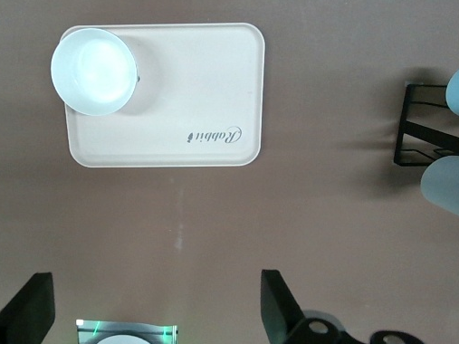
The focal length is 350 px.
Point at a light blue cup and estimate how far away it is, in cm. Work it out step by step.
Location: (94, 72)
Edges: (94, 28), (94, 115)
Size in the image = 115 - 28 = 87 px
Physical size ~ 12.1 cm
Depth = focal length * physical size / size in the image = 350 * 12.1 / 87 = 48.7 cm
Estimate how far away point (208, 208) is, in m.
0.599
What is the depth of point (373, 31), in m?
0.517
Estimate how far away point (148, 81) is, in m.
0.540
